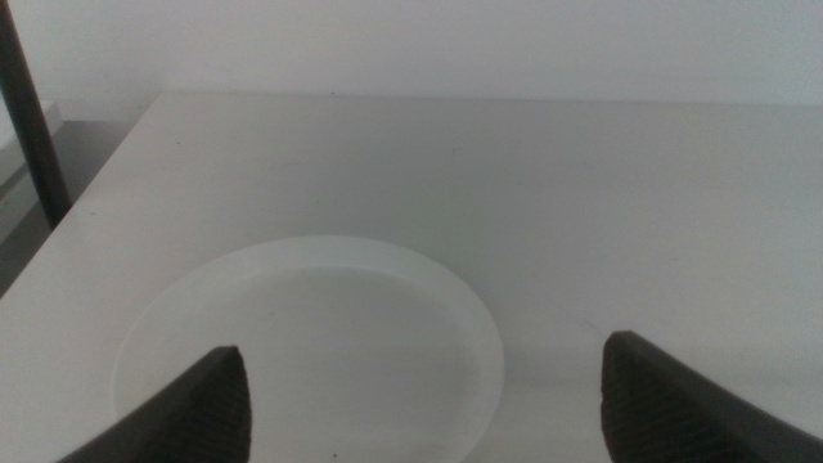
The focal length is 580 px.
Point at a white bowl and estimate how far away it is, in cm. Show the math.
Position in the image: (309, 347)
Endpoints: (124, 349), (502, 349)
Span in pixels = 502 - 124 = 378 px
Physical span ≈ 19.8 cm
Distance from the camera = focal length × physical span / span in pixels = 580 × 19.8 / 378 = 30.4 cm
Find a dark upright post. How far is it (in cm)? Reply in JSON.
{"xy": [31, 122], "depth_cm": 38.4}
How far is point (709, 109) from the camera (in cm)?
65.2
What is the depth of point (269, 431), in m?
0.277
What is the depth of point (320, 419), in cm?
28.3
